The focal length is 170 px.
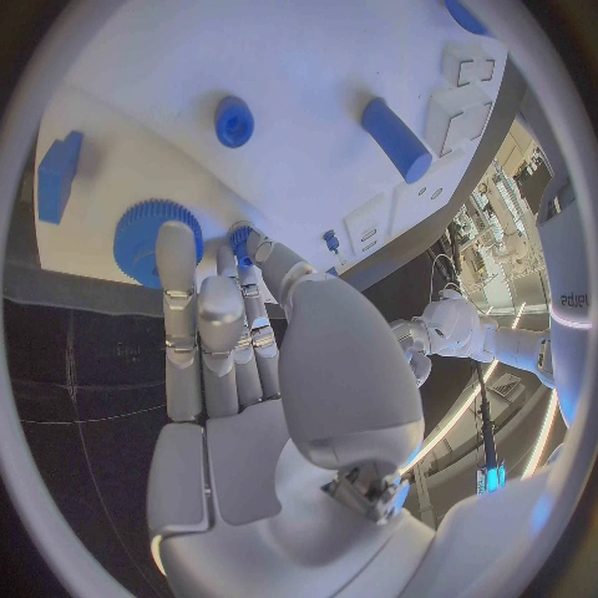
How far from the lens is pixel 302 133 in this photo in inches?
2.77

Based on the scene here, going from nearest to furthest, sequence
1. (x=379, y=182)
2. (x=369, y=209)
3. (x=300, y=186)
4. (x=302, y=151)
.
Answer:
(x=302, y=151)
(x=300, y=186)
(x=379, y=182)
(x=369, y=209)

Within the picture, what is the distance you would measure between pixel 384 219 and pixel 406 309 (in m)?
0.665

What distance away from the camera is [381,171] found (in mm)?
122

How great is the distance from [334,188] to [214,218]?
92 millimetres

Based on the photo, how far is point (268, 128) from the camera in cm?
6.2

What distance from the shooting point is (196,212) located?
0.093 m

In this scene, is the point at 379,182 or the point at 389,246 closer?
the point at 379,182

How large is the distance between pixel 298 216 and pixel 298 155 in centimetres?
5.4

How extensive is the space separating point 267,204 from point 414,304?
825 millimetres

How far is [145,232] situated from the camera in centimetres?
6.9

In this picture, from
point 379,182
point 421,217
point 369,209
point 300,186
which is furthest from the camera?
point 421,217

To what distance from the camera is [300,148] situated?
0.257 ft

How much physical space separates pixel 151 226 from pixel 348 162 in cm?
12.8

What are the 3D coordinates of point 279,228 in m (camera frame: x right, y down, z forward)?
(-0.012, -0.050, 0.143)

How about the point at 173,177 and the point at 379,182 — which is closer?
the point at 173,177

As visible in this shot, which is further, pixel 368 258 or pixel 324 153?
pixel 368 258

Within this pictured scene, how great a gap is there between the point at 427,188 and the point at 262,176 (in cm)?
21.6

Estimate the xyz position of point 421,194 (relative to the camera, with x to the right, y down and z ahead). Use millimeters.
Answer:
(172, -112, 170)

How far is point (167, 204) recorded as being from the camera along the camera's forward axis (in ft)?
0.246

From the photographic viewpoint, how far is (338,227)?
0.591 ft

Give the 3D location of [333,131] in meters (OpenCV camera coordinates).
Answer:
(0.022, -0.074, 0.073)

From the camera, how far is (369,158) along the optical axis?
0.102m
